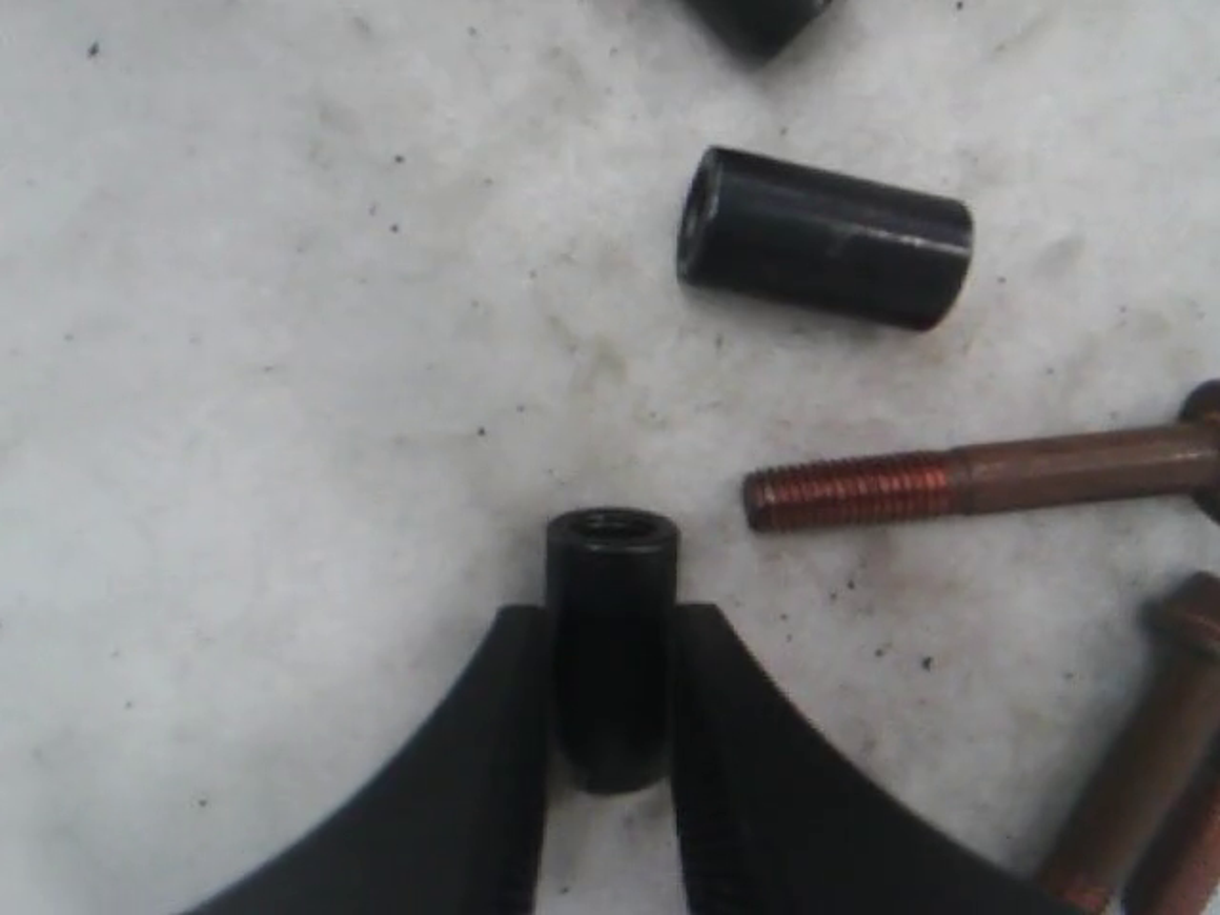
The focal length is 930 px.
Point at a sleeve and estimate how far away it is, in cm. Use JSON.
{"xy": [612, 563], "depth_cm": 11.2}
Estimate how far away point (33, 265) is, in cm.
11.9
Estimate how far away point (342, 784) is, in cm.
13.2
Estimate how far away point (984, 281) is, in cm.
13.1
